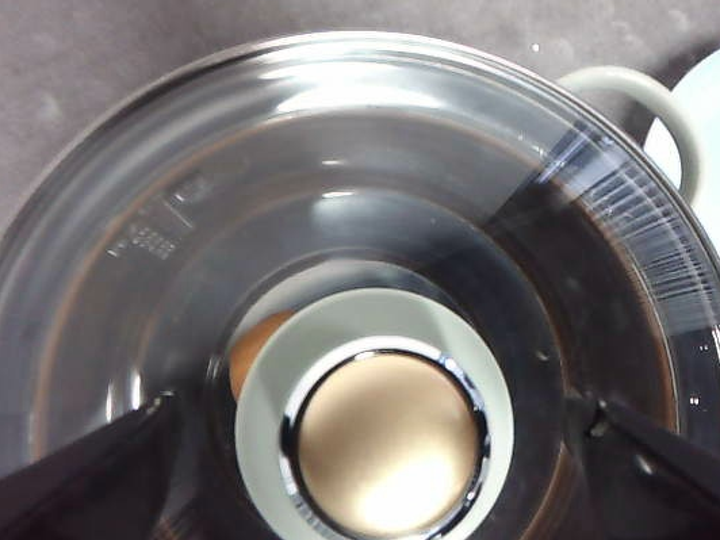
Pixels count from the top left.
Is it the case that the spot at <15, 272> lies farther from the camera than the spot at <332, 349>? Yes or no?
Yes.
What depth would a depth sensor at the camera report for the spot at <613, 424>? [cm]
Looking through the camera, the spot at <613, 424> is about 11 cm away.
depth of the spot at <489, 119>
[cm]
From the lens, the spot at <489, 119> is about 21 cm away.
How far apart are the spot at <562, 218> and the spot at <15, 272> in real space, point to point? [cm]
The spot at <15, 272> lies at a distance from the spot at <562, 218> of about 18 cm.
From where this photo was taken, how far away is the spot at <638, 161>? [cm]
As far as I can tell, the spot at <638, 161> is 20 cm from the camera.
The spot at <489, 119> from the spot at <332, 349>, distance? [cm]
distance from the spot at <489, 119> to the spot at <332, 349> is roughly 11 cm
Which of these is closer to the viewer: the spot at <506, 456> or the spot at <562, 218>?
In the comparison between the spot at <506, 456> and the spot at <562, 218>, the closer to the camera is the spot at <506, 456>.
